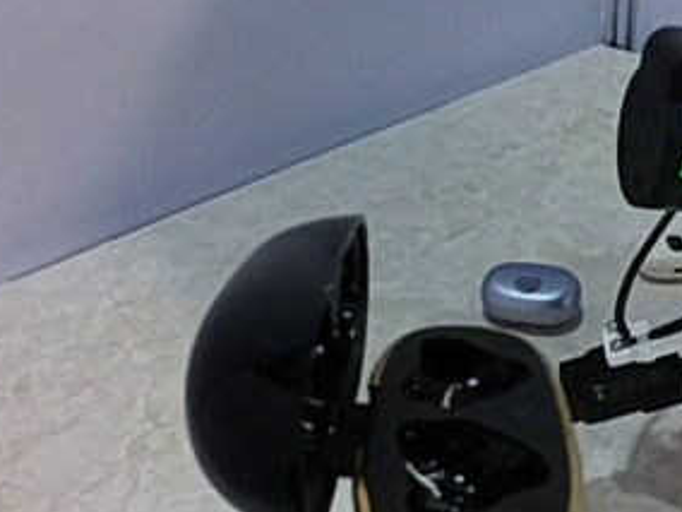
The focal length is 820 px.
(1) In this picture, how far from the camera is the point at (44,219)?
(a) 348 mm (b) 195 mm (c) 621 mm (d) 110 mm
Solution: (c) 621 mm
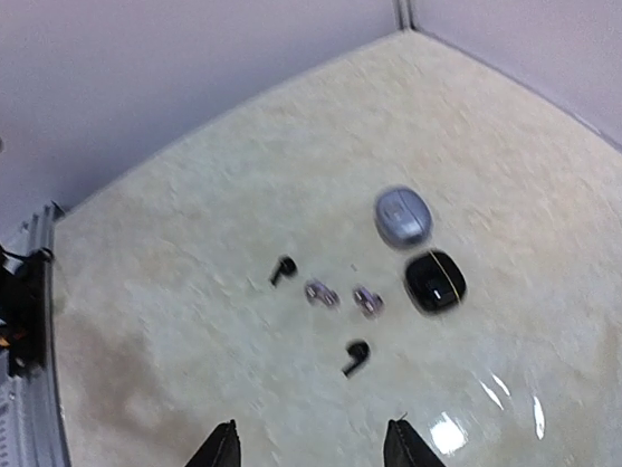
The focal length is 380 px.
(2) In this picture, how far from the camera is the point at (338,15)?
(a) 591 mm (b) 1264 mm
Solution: (a) 591 mm
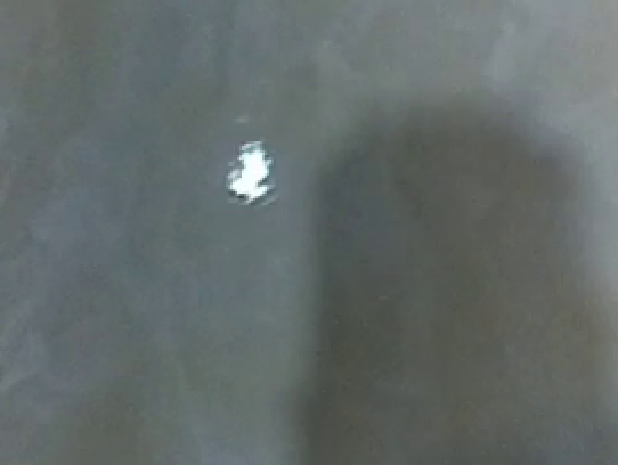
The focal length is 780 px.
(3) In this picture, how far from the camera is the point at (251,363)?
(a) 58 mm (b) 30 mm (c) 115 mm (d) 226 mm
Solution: (c) 115 mm
